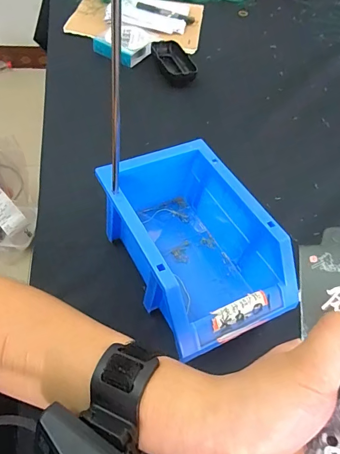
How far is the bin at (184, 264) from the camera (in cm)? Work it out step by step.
Edges: (156, 151), (245, 333)
Physical size ≈ 19.6 cm
Size in the image = √((245 - 156)² + (333 - 151)²) = 203 px
Focal length ≈ 350 px
Depth = focal length · physical size / size in the image = 350 · 19.6 / 203 = 33.8 cm
